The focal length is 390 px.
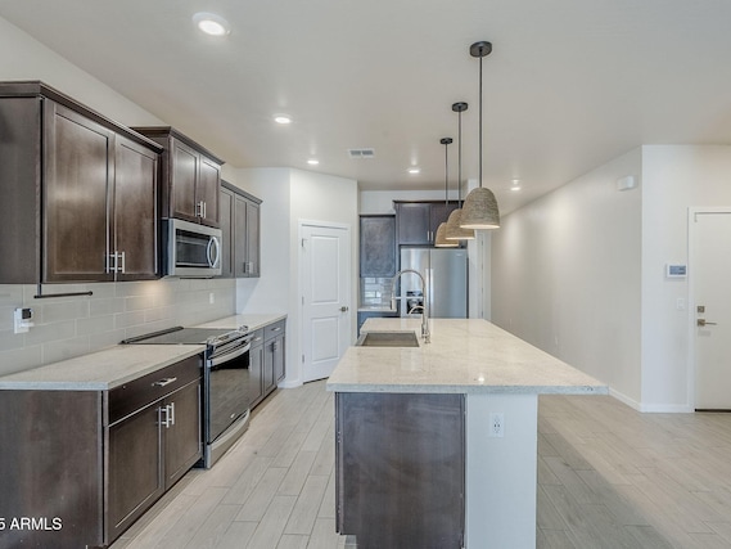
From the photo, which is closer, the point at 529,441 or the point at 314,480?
the point at 529,441

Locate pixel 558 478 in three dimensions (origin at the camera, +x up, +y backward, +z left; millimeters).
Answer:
(-1397, -2588, -1322)

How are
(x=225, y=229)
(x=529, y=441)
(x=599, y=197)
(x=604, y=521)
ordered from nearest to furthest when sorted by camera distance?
(x=529, y=441) → (x=604, y=521) → (x=225, y=229) → (x=599, y=197)

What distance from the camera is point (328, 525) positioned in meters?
2.18

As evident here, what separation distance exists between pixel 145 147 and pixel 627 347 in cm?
474

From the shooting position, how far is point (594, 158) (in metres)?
4.22

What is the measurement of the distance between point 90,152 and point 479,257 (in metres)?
4.66

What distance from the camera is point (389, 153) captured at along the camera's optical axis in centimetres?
415

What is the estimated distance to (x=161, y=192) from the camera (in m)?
2.69

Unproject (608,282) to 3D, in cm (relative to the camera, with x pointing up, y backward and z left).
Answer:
(-9, -434, -280)

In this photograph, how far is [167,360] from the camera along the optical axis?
93.2 inches

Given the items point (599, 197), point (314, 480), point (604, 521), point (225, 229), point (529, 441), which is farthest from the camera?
point (599, 197)

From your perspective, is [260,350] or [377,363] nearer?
[377,363]

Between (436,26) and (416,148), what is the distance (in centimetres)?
195

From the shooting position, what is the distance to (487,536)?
5.95 ft

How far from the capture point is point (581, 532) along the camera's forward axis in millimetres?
2052

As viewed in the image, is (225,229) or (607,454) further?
(225,229)

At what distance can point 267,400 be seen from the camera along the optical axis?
14.1ft

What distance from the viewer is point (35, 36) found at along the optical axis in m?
2.20

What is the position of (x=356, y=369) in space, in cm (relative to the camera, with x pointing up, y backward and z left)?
(-50, -202, 4)

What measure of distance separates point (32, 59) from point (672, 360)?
219 inches

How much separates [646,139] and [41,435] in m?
4.99

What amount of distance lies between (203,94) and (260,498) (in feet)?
9.12
